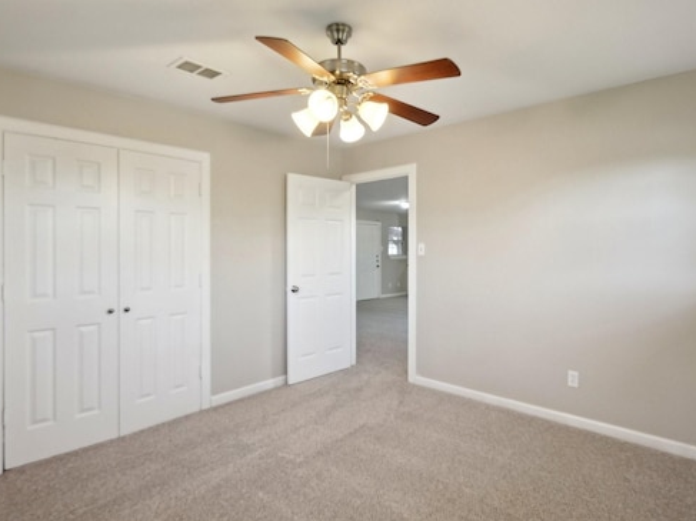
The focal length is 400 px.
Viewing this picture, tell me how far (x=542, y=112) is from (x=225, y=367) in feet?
10.8

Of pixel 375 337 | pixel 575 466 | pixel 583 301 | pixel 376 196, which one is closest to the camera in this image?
pixel 575 466

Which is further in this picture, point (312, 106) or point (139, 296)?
point (139, 296)

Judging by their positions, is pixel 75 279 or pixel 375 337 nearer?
pixel 75 279

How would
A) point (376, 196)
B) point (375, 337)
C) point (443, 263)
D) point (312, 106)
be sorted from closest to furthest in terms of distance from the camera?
point (312, 106), point (443, 263), point (375, 337), point (376, 196)

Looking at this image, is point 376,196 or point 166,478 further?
point 376,196

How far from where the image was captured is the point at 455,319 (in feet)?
11.7

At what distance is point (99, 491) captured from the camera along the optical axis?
7.44 ft

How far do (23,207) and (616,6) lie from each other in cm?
338

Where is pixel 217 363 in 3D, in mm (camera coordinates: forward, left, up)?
(3477, 1084, -866)

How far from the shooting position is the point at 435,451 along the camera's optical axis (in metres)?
2.57

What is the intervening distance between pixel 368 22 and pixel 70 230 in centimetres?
225

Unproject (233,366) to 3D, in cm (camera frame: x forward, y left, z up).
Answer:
(358, 98, -92)

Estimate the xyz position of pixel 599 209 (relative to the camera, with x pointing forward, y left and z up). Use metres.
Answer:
(2.73, -1.76, 0.36)

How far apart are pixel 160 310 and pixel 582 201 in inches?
127

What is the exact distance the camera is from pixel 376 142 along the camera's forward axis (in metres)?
4.11

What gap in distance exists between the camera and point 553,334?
298 centimetres

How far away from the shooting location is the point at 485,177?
333cm

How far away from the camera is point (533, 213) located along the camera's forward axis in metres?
3.07

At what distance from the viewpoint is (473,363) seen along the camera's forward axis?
11.3 feet

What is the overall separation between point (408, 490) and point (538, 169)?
7.91 feet

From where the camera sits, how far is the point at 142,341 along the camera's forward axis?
3.06 metres

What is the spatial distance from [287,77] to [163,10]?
2.68ft
